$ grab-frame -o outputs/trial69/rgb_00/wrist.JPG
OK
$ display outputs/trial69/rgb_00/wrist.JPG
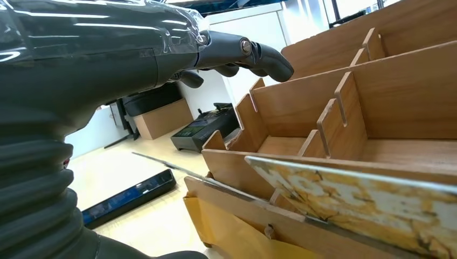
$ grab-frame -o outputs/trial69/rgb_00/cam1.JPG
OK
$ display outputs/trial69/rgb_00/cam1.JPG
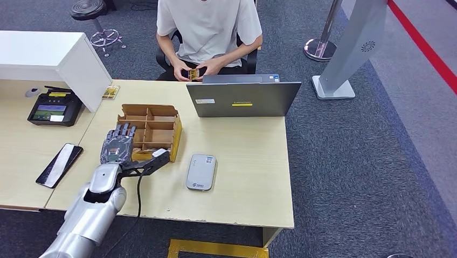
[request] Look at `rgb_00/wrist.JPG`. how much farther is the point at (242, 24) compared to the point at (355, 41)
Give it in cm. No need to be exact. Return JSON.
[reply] {"result_cm": 27}
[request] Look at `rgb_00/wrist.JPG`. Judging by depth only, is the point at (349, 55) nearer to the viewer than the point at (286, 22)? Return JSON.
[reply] {"result": true}
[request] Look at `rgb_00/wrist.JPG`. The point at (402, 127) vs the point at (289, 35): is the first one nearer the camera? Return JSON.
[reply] {"result": true}
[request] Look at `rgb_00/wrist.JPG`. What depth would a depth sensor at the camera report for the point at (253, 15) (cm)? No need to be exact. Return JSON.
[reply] {"result_cm": 47}
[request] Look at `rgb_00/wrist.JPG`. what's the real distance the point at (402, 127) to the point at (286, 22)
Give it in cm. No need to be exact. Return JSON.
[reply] {"result_cm": 45}
